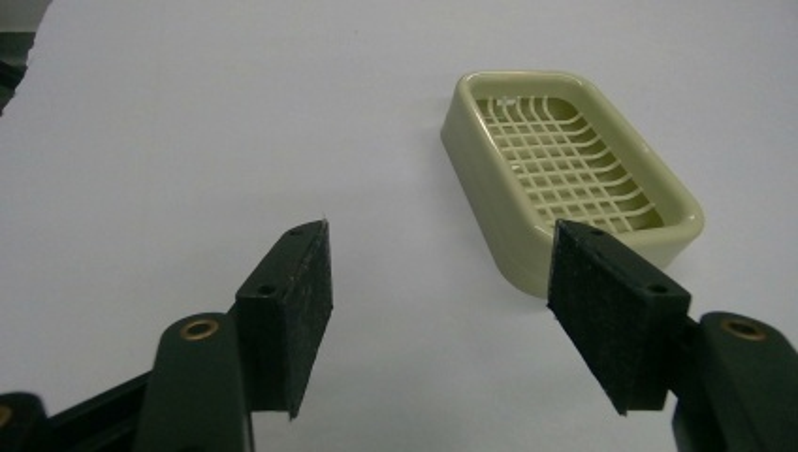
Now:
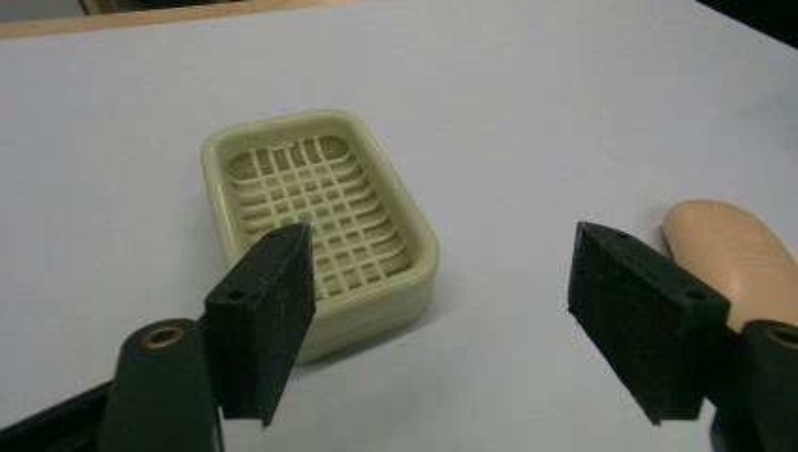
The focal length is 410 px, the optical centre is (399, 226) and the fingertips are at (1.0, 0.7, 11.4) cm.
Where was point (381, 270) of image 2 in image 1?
[628, 224]
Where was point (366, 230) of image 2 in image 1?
[606, 188]
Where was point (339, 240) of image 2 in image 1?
[584, 192]
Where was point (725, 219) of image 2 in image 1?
out of view
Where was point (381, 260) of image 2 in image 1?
[627, 216]
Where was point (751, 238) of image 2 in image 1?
out of view
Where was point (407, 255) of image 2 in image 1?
[655, 215]
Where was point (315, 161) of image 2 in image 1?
[544, 118]
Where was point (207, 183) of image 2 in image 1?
[470, 116]
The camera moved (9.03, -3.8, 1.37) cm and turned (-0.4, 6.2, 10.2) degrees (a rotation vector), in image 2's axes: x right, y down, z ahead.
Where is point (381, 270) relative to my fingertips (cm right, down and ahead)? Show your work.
Same point in image 1: (628, 224)
Lens distortion: small
With the camera's turn undone = (628, 224) rotated by (0.4, -6.2, -10.2) degrees = (569, 187)
Shift in x = 569 - 381 = 188 px
Pixels from centre = 569 - 399 = 170 px
Depth = (focal length * move right - pixels from centre * move ahead) / shift = (410 * 9.03 - 170 * 1.37) / 188 = (3702.3 - 232.9) / 188 = 3469.4 / 188 = 18.5 cm
Right of the camera = (x - centre x) * depth / focal length = (381 - 399) * 18.5 / 410 = -0.8 cm
Down from the camera = (y - centre y) * depth / focal length = (270 - 226) * 18.5 / 410 = 2.0 cm
From the fingertips = (right, down, depth) - fingertips = (-0.8, 2.0, 18.5) - (1.0, 0.7, 11.4) = (-1.8, 1.3, 7.1) cm
Between the fingers? no
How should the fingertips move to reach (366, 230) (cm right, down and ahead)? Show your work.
Same point in image 1: (606, 188)
Lens distortion: small
With the camera's turn undone = (606, 188) rotated by (0.4, -6.2, -10.2) degrees = (544, 156)
Shift in x = 544 - 366 = 178 px
Pixels from centre = 544 - 399 = 145 px
Depth = (focal length * move right - pixels from centre * move ahead) / shift = (410 * 9.03 - 145 * 1.37) / 178 = (3702.3 - 198.65) / 178 = 3503.65 / 178 = 19.7 cm
Right of the camera = (x - centre x) * depth / focal length = (366 - 399) * 19.7 / 410 = -1.6 cm
Down from the camera = (y - centre y) * depth / focal length = (230 - 226) * 19.7 / 410 = 0.2 cm
From the fingertips = (right, down, depth) - fingertips = (-1.6, 0.2, 19.7) - (1.0, 0.7, 11.4) = (-2.6, -0.5, 8.3) cm
Between the fingers? no
